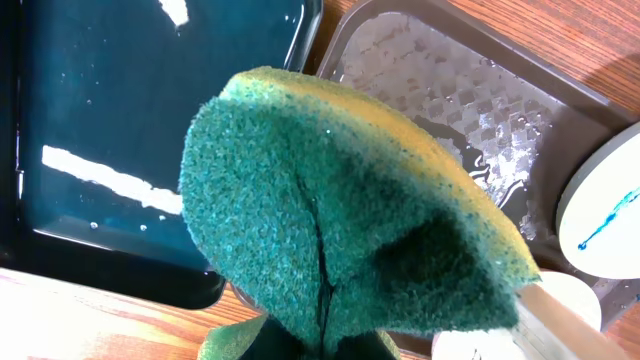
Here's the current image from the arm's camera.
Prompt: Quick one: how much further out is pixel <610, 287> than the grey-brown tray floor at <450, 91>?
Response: 101 mm

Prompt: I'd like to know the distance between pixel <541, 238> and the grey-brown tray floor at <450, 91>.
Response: 182 mm

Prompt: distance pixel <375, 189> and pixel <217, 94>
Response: 207 mm

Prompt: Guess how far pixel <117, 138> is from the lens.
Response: 246 mm

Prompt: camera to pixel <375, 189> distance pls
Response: 61 mm

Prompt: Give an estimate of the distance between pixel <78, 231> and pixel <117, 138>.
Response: 98 mm

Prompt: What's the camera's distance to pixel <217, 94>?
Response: 237 mm

